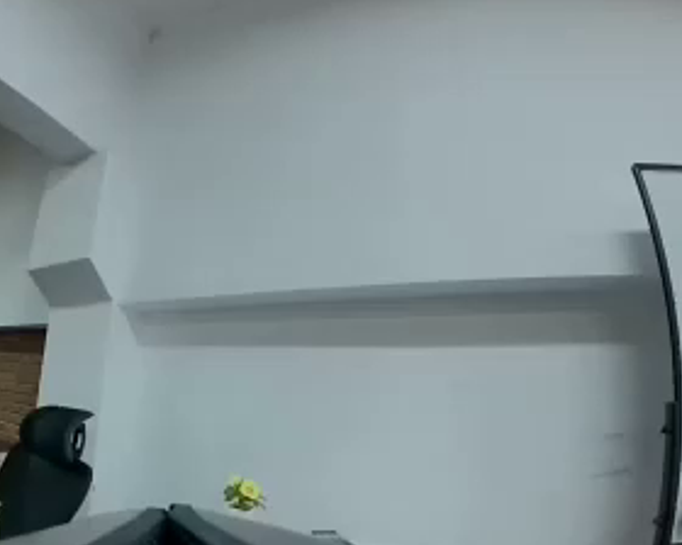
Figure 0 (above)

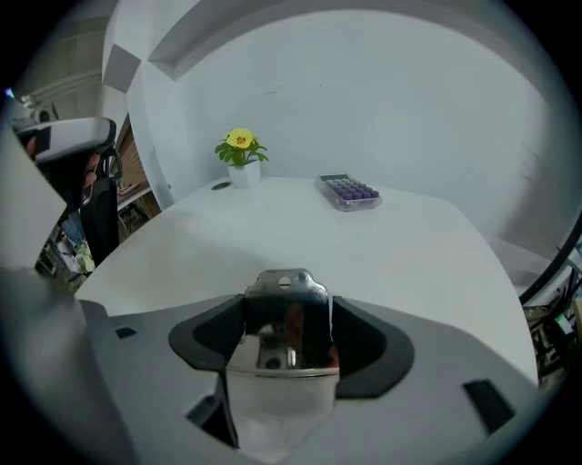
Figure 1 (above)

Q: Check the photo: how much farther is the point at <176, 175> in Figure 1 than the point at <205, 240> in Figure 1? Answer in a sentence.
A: The distance from the camera to the point at <176, 175> in Figure 1 exceeds that to the point at <205, 240> in Figure 1 by 0.40m.
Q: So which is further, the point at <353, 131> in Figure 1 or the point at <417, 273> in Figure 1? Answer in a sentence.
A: As for the point at <353, 131> in Figure 1 and the point at <417, 273> in Figure 1, the farther away is the point at <353, 131> in Figure 1.
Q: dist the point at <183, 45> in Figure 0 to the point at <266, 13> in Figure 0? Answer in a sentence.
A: The point at <183, 45> in Figure 0 and the point at <266, 13> in Figure 0 are 0.46m apart.
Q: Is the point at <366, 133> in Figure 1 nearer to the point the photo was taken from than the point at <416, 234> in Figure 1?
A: Nope
